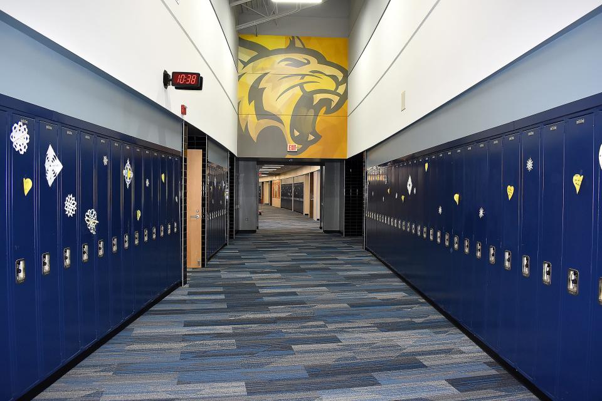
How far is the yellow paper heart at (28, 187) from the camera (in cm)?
264.8
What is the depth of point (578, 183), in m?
2.544
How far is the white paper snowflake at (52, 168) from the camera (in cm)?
291.2
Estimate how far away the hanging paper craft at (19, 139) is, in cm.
256.1
